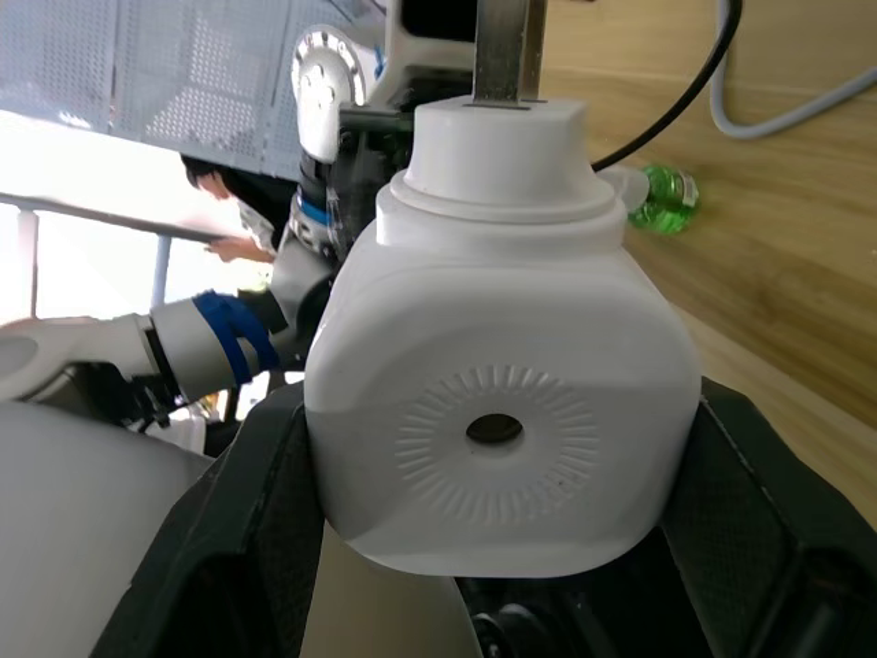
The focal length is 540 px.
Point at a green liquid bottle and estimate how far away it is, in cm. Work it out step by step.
Position in the image: (672, 204)
Edges: (656, 232), (676, 170)
Span in the image = √((676 - 656)² + (232 - 170)²) = 65 px
Physical span ≈ 4.1 cm
Distance = focal length · physical span / span in the image = 540 · 4.1 / 65 = 34.1 cm
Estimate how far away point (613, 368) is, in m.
0.072
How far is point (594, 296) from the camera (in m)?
0.068
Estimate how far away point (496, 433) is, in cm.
8.3
